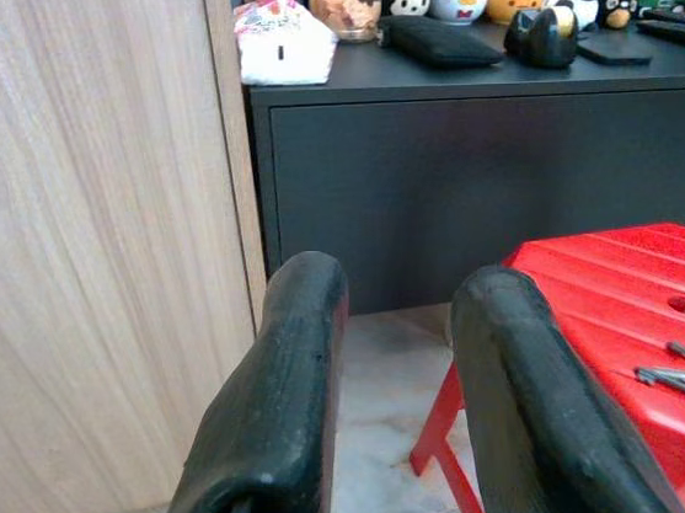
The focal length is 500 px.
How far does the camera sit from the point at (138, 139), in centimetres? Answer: 38.2
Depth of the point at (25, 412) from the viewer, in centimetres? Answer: 52.5
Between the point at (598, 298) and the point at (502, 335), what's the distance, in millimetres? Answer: 448
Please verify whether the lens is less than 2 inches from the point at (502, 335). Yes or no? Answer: No
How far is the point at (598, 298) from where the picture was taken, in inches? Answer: 18.3
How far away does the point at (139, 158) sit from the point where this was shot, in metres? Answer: 0.391
